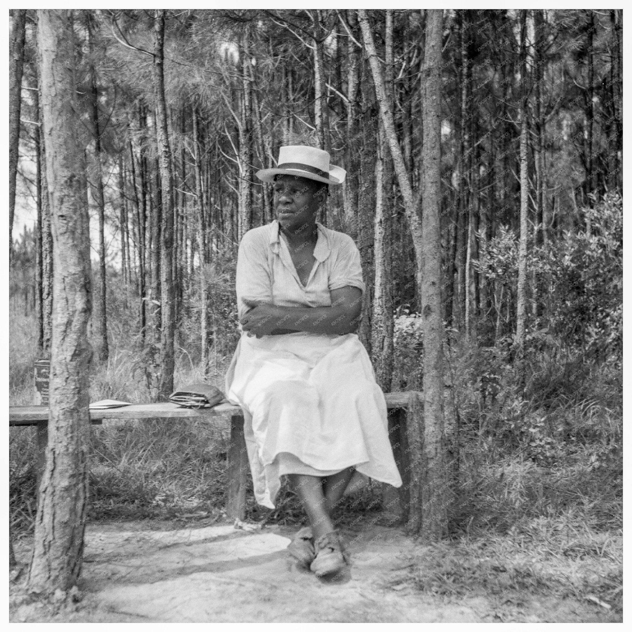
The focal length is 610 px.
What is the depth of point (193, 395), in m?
3.162
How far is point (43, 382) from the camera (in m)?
3.455
